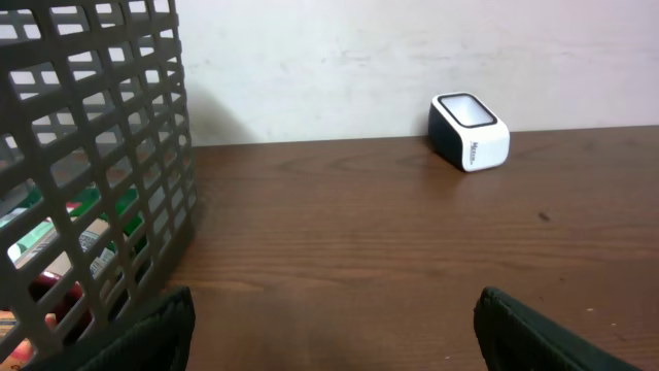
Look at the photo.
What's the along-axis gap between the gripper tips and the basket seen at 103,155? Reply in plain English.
The approach-axis offset between the TCP and the basket seen at 103,155 is 13.6 cm.
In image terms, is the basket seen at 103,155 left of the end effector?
Yes.
